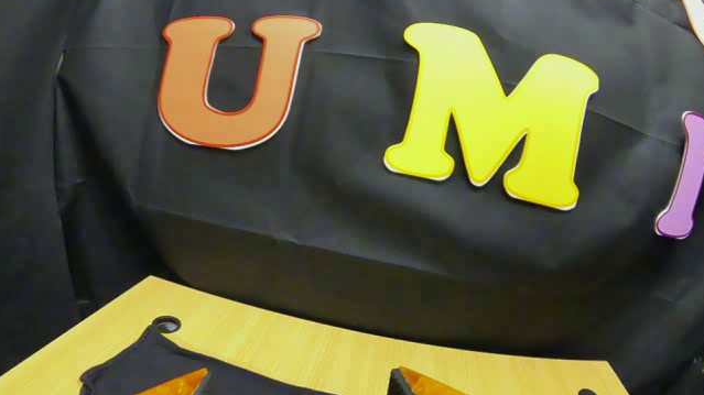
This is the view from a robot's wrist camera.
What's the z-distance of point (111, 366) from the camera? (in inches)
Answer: About 14.5 in.
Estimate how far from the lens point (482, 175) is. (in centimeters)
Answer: About 55.7 cm.
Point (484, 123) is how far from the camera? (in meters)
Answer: About 0.542 m.
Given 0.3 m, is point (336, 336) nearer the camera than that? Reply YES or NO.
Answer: NO.
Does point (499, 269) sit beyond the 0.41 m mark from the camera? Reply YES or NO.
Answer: YES.
